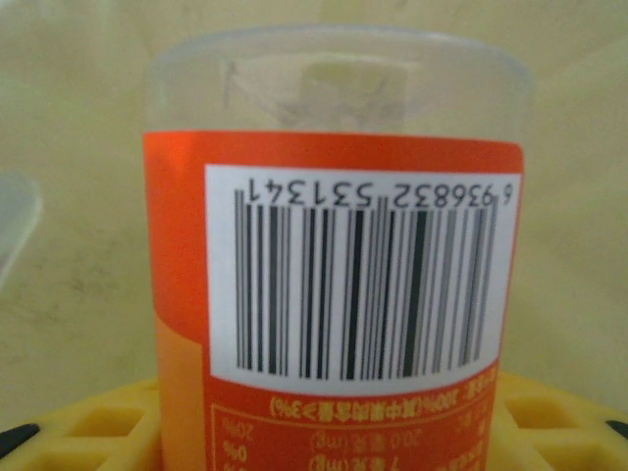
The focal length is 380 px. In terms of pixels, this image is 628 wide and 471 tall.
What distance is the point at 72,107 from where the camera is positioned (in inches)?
4.22

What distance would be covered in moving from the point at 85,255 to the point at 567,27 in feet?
0.63

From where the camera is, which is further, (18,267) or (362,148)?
(18,267)

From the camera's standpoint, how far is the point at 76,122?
0.11 meters

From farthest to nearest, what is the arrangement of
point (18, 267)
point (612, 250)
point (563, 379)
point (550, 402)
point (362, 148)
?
point (563, 379) > point (612, 250) > point (18, 267) > point (550, 402) > point (362, 148)

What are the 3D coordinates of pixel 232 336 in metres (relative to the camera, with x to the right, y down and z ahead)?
(-0.011, 0.013, 0.051)

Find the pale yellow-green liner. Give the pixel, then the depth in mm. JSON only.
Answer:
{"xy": [59, 118], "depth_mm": 106}

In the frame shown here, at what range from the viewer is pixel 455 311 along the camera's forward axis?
53mm

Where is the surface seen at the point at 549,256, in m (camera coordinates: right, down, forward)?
(0.118, 0.010, 0.192)

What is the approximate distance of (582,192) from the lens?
15.9cm

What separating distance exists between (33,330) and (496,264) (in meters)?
0.16

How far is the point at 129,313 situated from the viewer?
195 millimetres

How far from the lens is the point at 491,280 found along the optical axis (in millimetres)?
55

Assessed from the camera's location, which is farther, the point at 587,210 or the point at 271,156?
the point at 587,210

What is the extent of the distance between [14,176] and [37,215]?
0.067ft

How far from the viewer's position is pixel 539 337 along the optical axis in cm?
21.5

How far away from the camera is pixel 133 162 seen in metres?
0.14

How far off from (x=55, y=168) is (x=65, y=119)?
17mm
